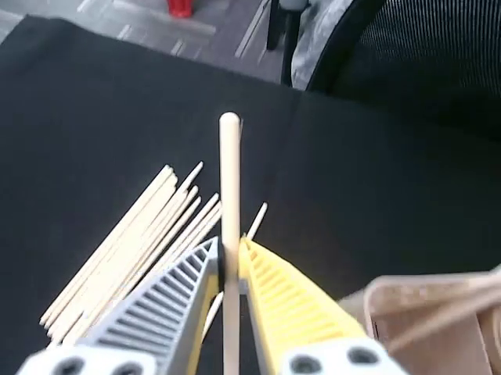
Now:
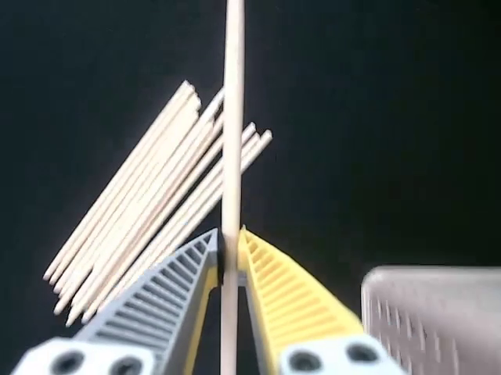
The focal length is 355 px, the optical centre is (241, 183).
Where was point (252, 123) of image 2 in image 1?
[216, 194]
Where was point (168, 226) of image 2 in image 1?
[148, 276]
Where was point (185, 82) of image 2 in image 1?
[166, 166]
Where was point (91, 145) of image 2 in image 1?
[90, 214]
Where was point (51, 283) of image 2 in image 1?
[45, 327]
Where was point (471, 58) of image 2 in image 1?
[370, 148]
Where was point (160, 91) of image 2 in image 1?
[146, 173]
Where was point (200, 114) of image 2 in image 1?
[176, 188]
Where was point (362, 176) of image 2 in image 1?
[299, 231]
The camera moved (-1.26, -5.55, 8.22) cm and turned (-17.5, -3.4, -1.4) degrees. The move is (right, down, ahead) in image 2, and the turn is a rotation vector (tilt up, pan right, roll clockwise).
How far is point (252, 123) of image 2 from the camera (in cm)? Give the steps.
Same point in image 1: (216, 194)
Lens distortion: small
Without the rotation = (216, 194) rotated by (17.5, 3.4, 1.4) degrees = (238, 83)
Shift in y = 83 − 123 = -40 px
Pixels from centre = 83 − 183 = -100 px
Depth = (focal length × move down − pixels from centre × move ahead) ÷ shift = (355 × (-5.55) − (-100) × 8.22) ÷ (-40) = (-1970.25 − (-822)) ÷ (-40) = -1148.25 ÷ (-40) = 28.7 cm
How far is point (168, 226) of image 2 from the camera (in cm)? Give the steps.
Same point in image 1: (148, 276)
Lens distortion: small
Without the rotation = (148, 276) rotated by (17.5, 3.4, 1.4) degrees = (172, 163)
Shift in y = 163 − 226 = -63 px
Pixels from centre = 163 − 183 = -20 px
Depth = (focal length × move down − pixels from centre × move ahead) ÷ shift = (355 × (-5.55) − (-20) × 8.22) ÷ (-63) = (-1970.25 − (-164.4)) ÷ (-63) = -1805.85 ÷ (-63) = 28.7 cm
